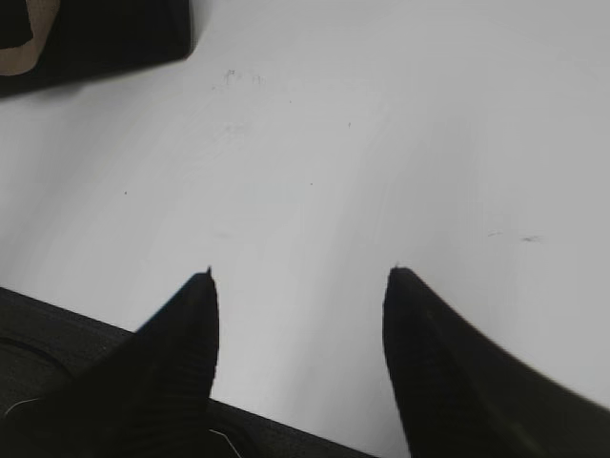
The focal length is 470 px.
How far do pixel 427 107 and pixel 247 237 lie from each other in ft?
0.636

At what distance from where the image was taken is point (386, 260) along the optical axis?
359mm

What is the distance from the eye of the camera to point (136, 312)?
34.8 cm

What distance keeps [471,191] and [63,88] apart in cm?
36.9

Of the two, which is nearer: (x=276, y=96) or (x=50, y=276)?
(x=50, y=276)

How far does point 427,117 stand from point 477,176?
0.067m

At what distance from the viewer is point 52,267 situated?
36.3 cm

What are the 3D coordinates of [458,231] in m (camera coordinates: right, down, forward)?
(0.119, 0.015, 0.367)

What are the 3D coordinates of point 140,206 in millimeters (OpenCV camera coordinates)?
(-135, -4, 381)

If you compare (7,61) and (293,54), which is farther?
(293,54)

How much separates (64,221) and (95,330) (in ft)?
0.310

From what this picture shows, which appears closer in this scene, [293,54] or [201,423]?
[201,423]

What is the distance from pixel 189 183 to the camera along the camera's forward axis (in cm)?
38.8

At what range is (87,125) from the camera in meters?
0.412

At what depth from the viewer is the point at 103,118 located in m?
0.414

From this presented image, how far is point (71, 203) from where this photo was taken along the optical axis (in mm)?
384

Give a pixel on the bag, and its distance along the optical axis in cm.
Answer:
[95, 37], 39.0 cm

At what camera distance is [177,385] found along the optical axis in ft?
0.282
